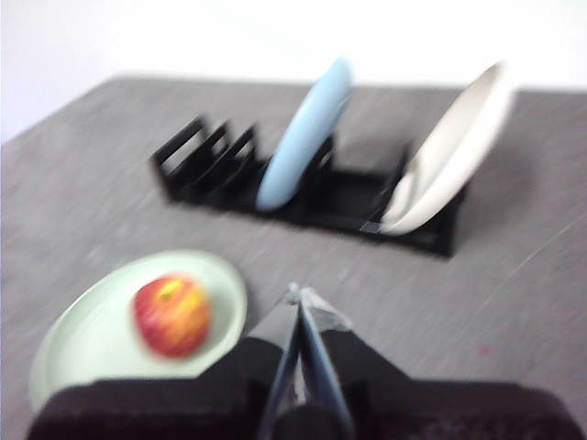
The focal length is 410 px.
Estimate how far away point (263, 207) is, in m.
0.519
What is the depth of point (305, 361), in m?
0.111
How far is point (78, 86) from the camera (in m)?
1.079
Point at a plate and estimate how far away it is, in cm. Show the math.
Position in the image: (94, 343)
Opposite edges: (41, 344), (246, 299)
Size in pixels = sqrt((246 - 41)^2 + (344 - 299)^2) = 210 px
Physical size ≈ 22.5 cm
Depth = focal length * physical size / size in pixels = 410 * 22.5 / 210 = 43.9 cm
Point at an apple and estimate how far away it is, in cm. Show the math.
Position in the image: (171, 304)
Opposite edges: (159, 277), (188, 354)
Size in pixels = sqrt((188 - 159)^2 + (354 - 277)^2) = 82 px
Physical size ≈ 7.7 cm
Depth = focal length * physical size / size in pixels = 410 * 7.7 / 82 = 38.5 cm
